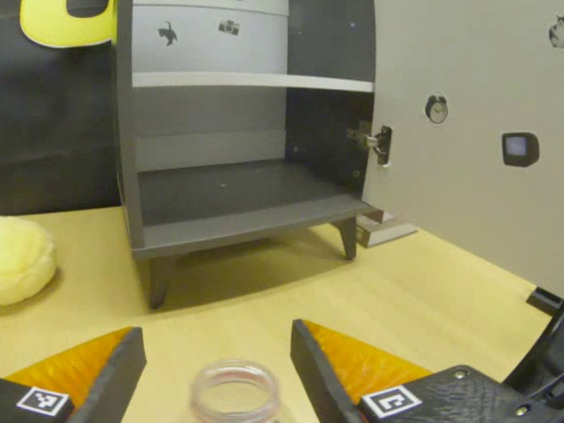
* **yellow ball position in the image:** <4, 258>
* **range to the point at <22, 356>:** 25.2 cm
